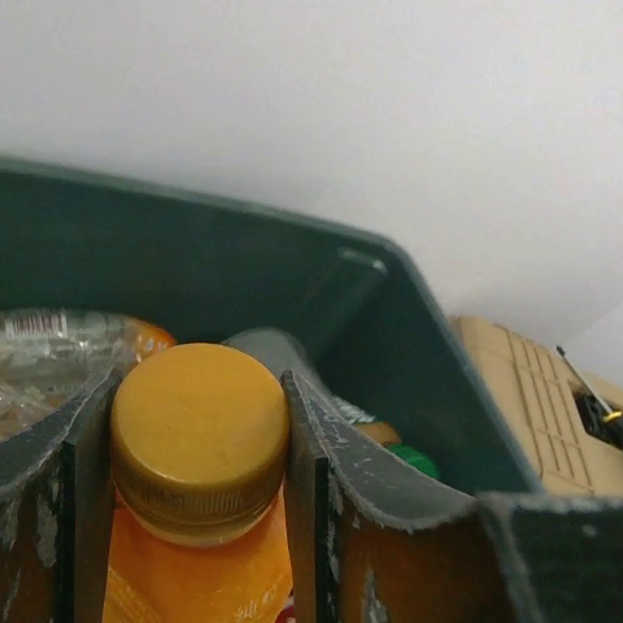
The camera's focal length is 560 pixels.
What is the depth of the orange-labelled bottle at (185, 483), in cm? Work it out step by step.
Real size ≈ 3.4 cm
Edges: (116, 483), (280, 483)
Size in pixels = 280 − 116 = 164 px
Depth = focal length × real size ÷ size in pixels = 560 × 3.4 ÷ 164 = 11.6 cm
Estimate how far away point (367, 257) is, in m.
0.382
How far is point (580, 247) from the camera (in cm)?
62.5
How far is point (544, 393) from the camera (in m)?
0.578
